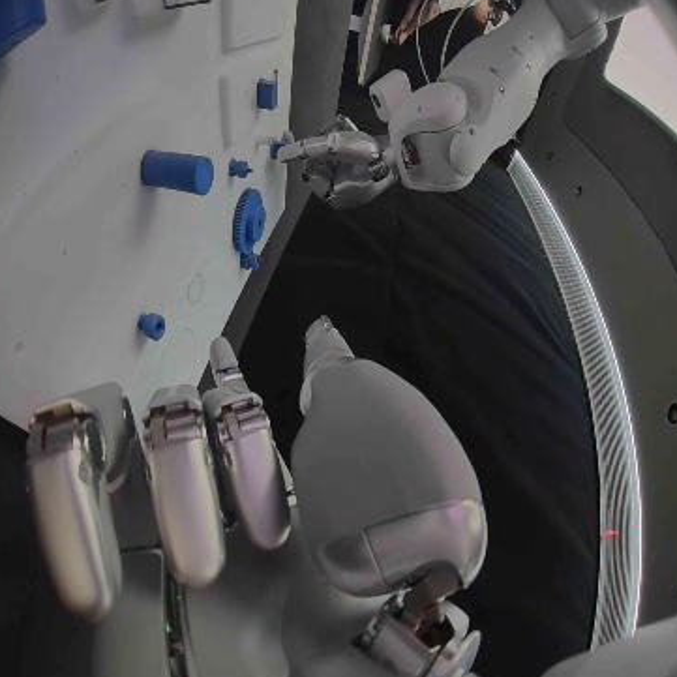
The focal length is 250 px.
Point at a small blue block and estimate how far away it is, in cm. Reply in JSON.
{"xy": [190, 173], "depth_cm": 10.0}
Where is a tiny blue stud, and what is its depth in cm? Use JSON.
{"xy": [150, 323], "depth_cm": 13.3}
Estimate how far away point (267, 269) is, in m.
0.434
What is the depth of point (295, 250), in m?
0.903
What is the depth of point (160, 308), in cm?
15.9
